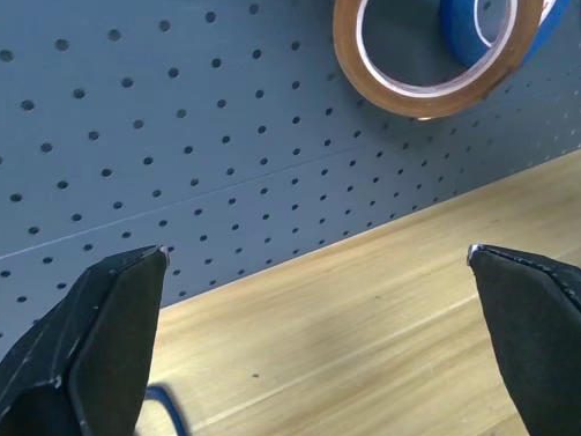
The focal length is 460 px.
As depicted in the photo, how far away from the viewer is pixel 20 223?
252 mm

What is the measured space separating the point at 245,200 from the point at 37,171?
13.0 centimetres

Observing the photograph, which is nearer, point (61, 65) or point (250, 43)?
point (61, 65)

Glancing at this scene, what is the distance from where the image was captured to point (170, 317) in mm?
337

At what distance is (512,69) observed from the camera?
0.843ft

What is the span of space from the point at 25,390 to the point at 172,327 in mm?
284

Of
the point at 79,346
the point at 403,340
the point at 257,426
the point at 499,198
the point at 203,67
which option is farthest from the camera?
the point at 499,198

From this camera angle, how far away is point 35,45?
0.665 ft

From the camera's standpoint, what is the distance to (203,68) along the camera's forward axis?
244 millimetres

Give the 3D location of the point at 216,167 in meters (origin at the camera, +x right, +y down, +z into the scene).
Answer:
(-0.047, -0.032, 0.287)

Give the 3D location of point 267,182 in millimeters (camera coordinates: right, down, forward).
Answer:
(-16, -25, 314)

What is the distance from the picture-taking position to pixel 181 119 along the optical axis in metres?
0.257

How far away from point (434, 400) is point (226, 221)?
0.595 ft

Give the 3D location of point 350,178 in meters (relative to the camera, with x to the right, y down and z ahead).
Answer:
(0.046, -0.030, 0.351)

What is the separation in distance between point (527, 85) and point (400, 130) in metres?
0.131

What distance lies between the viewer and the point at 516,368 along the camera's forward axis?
87 mm

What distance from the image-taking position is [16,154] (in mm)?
228

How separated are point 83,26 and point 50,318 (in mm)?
181

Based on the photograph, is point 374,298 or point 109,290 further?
point 374,298

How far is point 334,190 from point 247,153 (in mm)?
87

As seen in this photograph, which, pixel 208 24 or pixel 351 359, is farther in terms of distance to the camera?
pixel 351 359

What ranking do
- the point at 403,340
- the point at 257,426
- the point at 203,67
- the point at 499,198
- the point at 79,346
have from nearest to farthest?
the point at 79,346
the point at 203,67
the point at 257,426
the point at 403,340
the point at 499,198

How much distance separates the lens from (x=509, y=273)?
0.298ft
